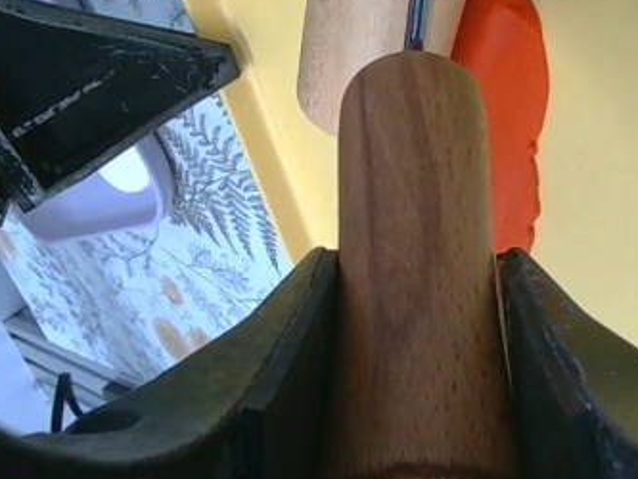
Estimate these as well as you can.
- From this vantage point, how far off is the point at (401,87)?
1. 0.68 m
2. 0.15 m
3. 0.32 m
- 2. 0.15 m
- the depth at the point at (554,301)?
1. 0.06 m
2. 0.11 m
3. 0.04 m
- 2. 0.11 m
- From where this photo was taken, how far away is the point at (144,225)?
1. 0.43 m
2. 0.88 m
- 1. 0.43 m
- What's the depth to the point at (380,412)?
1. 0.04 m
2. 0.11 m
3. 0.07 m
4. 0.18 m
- 2. 0.11 m
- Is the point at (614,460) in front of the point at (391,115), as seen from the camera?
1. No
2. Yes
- 2. Yes
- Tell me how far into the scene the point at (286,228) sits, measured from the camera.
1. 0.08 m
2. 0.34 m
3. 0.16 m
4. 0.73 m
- 2. 0.34 m
